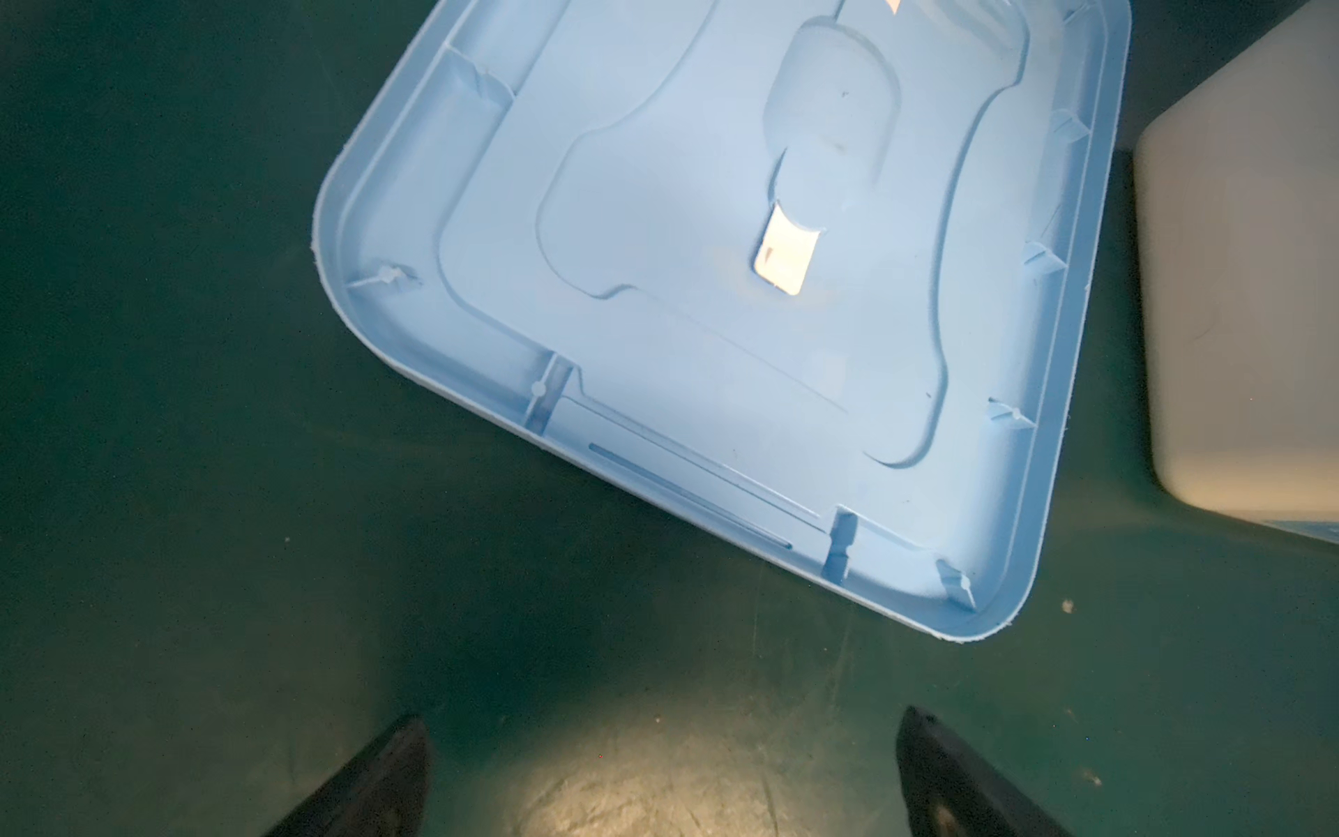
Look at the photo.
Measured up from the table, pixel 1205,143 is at 2.8 cm.
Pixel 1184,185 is 2.2 cm above the table.
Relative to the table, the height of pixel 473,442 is 0.0 cm.
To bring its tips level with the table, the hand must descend 4.3 cm.
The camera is 14.0 cm above the table.
